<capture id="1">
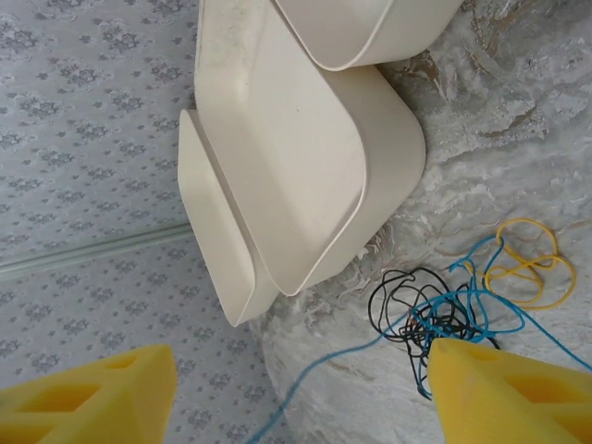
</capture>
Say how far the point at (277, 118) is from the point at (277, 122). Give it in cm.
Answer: about 0.5 cm
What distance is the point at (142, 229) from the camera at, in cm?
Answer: about 95.1 cm
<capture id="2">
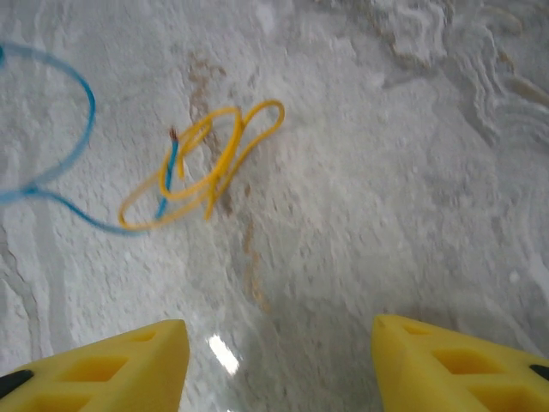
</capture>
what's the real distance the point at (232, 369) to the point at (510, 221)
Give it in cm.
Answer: about 9.8 cm
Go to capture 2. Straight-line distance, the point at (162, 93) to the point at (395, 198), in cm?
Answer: about 11.9 cm
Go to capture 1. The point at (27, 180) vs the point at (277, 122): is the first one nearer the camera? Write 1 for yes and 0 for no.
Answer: 0
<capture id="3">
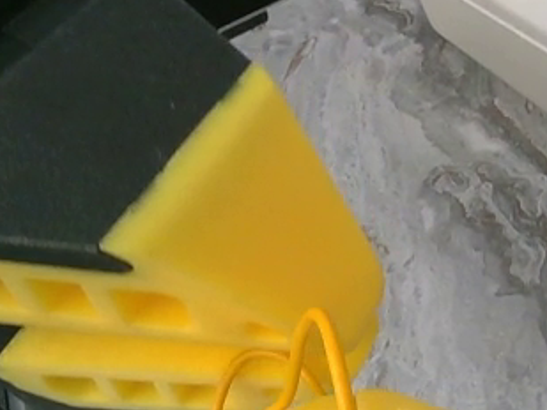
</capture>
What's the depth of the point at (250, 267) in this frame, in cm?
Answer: about 9.4 cm
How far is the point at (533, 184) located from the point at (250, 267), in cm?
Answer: about 32.7 cm
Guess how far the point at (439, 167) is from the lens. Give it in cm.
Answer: about 42.0 cm
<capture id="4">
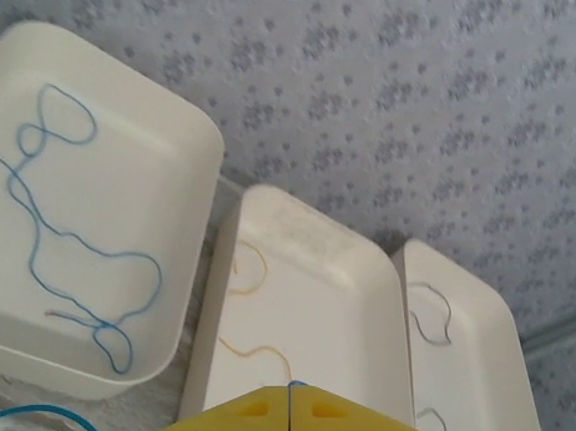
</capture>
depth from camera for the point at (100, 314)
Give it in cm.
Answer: about 46.3 cm
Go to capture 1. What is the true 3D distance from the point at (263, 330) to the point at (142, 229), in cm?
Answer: about 43.7 cm
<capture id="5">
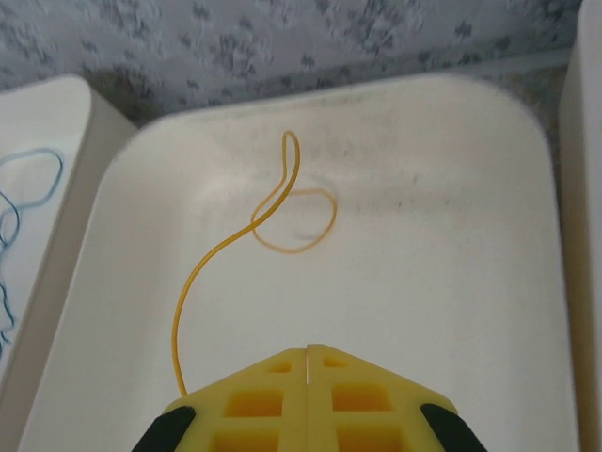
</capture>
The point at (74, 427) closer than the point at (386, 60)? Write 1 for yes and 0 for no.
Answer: 1
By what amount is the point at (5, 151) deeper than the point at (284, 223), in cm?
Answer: about 13.6 cm
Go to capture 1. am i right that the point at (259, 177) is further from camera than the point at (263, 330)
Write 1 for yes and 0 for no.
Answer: 0
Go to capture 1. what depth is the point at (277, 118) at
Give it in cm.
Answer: about 49.4 cm
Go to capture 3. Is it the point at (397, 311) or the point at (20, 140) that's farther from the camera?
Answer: the point at (397, 311)
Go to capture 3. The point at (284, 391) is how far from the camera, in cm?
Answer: about 10.6 cm
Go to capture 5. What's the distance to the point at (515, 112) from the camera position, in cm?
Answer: about 15.5 cm
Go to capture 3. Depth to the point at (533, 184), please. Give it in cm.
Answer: about 38.3 cm
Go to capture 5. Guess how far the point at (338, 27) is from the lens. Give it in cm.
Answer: about 26.0 cm
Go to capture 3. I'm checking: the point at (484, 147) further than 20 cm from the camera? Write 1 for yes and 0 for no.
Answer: 1
